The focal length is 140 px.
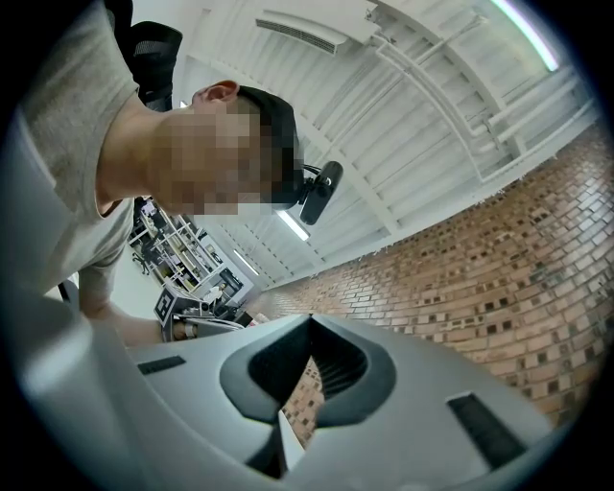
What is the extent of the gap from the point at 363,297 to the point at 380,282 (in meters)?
0.209

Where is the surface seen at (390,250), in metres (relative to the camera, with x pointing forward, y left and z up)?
(1.397, -0.864, -0.060)

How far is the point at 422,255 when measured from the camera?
3.161 feet

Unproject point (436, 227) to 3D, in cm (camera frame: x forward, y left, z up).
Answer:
(101.2, -110.4, 14.9)

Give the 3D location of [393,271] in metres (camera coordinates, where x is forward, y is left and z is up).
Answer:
(1.141, -0.741, -0.233)

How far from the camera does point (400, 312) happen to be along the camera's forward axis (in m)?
0.801

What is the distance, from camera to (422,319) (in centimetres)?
63.2

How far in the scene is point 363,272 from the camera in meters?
1.544

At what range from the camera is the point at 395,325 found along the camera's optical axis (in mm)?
756

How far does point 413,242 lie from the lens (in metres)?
1.182

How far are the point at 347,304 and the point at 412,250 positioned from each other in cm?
78.0

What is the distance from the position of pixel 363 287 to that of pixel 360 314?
315 millimetres

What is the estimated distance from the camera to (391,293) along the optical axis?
0.982 metres

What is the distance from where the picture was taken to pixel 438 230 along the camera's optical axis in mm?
964

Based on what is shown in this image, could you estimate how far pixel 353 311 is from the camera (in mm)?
1200
